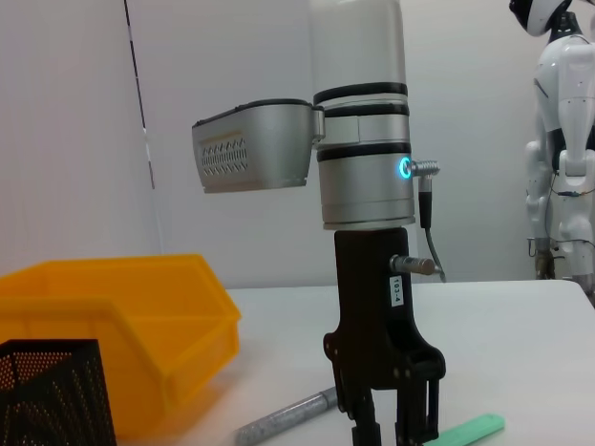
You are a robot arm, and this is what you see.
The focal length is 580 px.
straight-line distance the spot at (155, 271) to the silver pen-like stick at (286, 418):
19.6 cm
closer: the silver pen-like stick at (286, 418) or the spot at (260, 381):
The silver pen-like stick at (286, 418)
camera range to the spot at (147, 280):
55.1 cm
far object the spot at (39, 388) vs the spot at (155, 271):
The spot at (155, 271)
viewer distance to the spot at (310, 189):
83.5 cm
